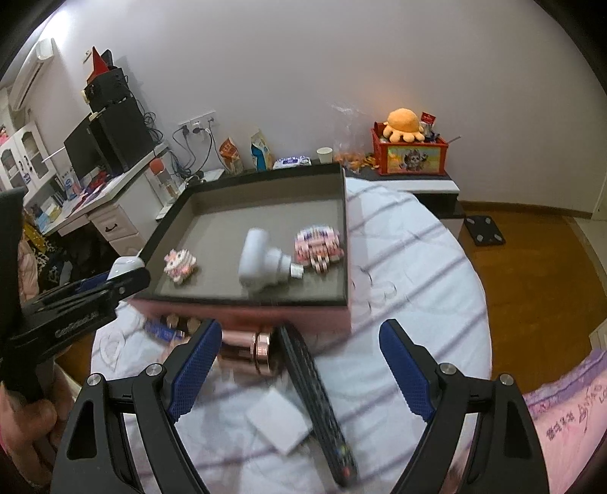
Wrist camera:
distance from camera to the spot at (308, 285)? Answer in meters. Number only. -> 0.256
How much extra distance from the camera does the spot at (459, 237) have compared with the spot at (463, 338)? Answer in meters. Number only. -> 0.946
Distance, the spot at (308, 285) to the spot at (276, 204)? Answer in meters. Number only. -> 0.173
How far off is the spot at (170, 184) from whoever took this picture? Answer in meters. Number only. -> 1.043
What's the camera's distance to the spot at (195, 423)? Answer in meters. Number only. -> 0.172
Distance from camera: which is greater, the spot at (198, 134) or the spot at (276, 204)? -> spot at (198, 134)
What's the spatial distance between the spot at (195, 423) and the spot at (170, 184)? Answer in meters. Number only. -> 1.177
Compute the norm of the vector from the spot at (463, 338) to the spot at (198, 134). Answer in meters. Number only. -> 1.370
